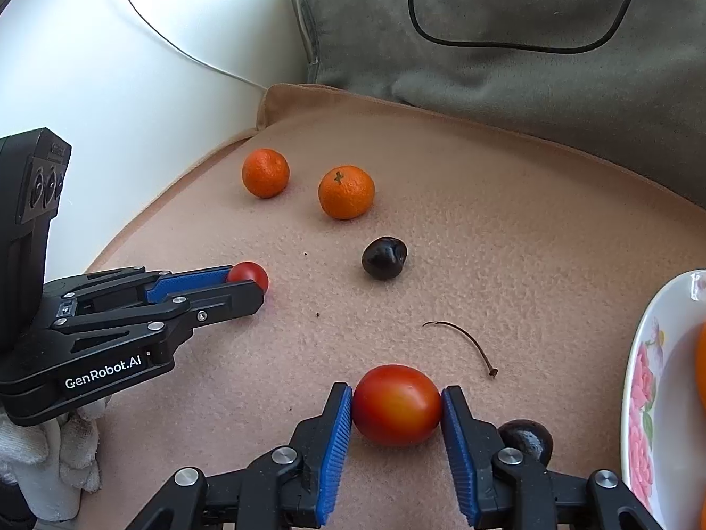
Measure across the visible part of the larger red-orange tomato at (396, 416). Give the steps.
Actual span ~ 3.1 cm
Endpoints: (396, 364), (396, 447)
Span in the image = 447 - 364 = 83 px
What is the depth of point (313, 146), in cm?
28.0
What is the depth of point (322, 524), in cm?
6.6
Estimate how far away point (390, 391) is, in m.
0.11
